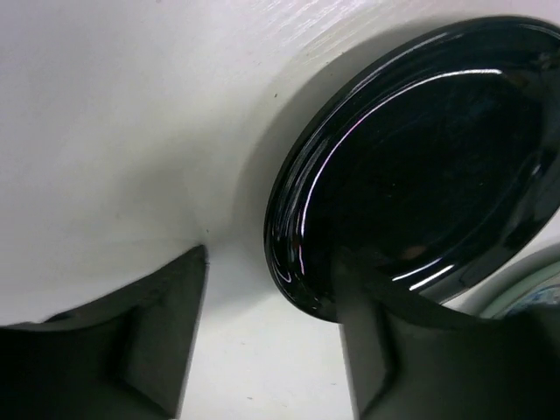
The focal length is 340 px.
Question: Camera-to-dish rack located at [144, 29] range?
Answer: The camera can't see the dish rack from here.

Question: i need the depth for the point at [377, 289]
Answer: Estimated at 9.3cm.

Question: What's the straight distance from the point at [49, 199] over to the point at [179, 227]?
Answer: My estimate is 4.6cm.

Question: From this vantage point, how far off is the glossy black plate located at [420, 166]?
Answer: I'd estimate 14.4cm.

